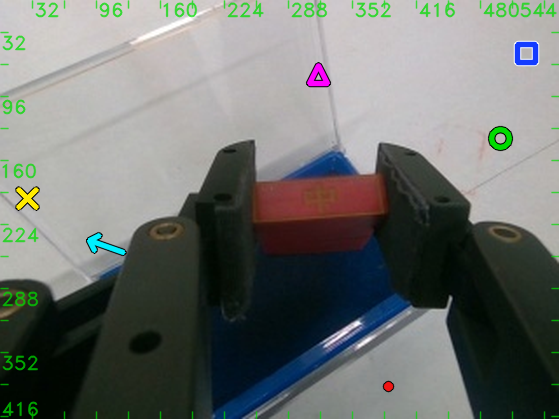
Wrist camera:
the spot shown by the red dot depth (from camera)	162 mm
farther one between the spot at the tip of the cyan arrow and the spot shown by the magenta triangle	the spot shown by the magenta triangle
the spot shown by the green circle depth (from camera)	212 mm
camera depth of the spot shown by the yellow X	210 mm
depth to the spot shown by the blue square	238 mm
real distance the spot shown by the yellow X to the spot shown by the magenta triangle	184 mm
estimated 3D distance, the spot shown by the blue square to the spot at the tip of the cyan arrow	286 mm
